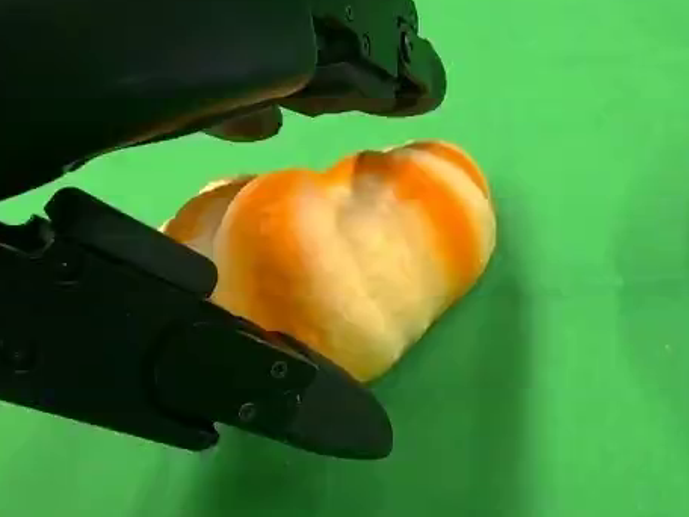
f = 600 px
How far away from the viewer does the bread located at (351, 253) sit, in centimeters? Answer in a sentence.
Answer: The camera sees the bread located at (351, 253) at a depth of 14.2 cm.
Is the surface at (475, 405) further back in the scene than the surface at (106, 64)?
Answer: yes
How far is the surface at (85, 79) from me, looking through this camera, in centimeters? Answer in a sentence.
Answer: The picture puts the surface at (85, 79) at a depth of 6.0 cm.
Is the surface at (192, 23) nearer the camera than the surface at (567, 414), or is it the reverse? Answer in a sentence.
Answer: Weighing the surface at (192, 23) against the surface at (567, 414) for camera distance, the nearer is the surface at (192, 23).
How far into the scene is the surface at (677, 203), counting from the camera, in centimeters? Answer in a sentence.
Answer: The estimated depth of the surface at (677, 203) from the camera is 17.8 cm.
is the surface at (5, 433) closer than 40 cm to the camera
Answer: yes
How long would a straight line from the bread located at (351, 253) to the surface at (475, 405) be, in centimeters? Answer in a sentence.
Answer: distance from the bread located at (351, 253) to the surface at (475, 405) is roughly 4.9 cm
